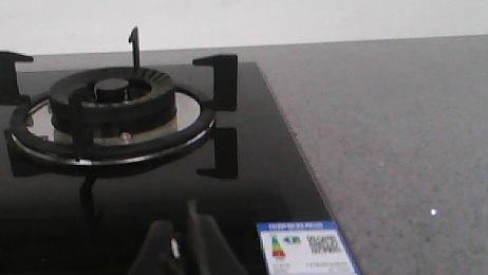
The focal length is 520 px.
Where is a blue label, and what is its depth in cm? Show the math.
Position in the image: (311, 263)
Edges: (266, 268), (358, 266)
Span in the image = sqrt((358 - 266)^2 + (268 - 266)^2) = 92 px
True span ≈ 4.7 cm
Distance from the camera = focal length * true span / span in the image = 520 * 4.7 / 92 = 26.6 cm
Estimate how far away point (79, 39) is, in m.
0.723
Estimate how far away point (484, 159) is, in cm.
38.9
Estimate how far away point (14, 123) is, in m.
0.443
